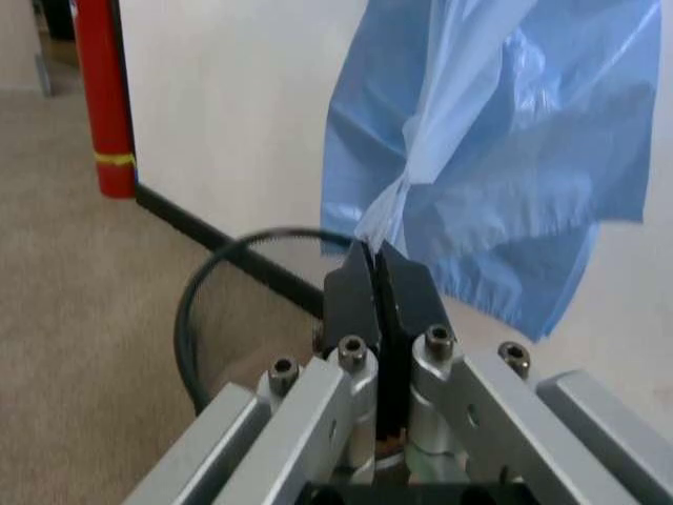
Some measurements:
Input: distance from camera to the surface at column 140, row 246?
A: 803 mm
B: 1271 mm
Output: A: 803 mm
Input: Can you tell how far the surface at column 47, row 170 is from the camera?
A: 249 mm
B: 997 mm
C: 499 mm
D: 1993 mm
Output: B: 997 mm
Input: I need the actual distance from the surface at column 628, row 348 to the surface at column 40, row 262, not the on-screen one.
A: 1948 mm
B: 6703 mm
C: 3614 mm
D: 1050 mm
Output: D: 1050 mm
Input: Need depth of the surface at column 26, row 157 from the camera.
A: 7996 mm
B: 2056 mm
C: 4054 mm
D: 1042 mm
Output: D: 1042 mm
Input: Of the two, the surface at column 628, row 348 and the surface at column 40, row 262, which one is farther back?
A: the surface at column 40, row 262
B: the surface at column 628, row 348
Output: A: the surface at column 40, row 262
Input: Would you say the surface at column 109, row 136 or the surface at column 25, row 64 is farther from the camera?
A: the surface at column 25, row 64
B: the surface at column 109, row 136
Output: A: the surface at column 25, row 64
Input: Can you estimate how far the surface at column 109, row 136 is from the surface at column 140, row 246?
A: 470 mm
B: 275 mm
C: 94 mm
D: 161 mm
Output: B: 275 mm
